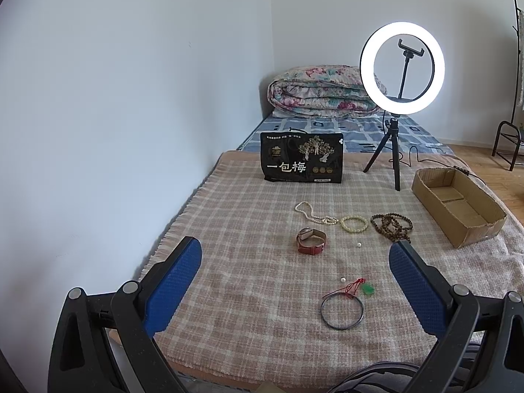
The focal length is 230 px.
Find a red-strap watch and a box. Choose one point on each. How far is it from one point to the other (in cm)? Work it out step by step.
Red-strap watch: at (305, 233), depth ≈ 45.3 cm
Box: at (469, 216), depth ≈ 45.5 cm
Difference across the image ≈ 43.5 cm
Depth difference = 45.5 - 45.3 = 0.2 cm
Distance = √(difference across the image² + depth difference²) = √(43.5² + 0.2²) = 43.5 cm
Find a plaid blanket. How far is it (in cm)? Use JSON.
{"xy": [246, 321], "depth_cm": 29.7}
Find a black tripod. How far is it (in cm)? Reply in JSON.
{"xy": [409, 53], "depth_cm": 46.1}
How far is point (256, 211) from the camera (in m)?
0.546
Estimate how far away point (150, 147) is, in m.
0.439
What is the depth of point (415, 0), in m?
1.255
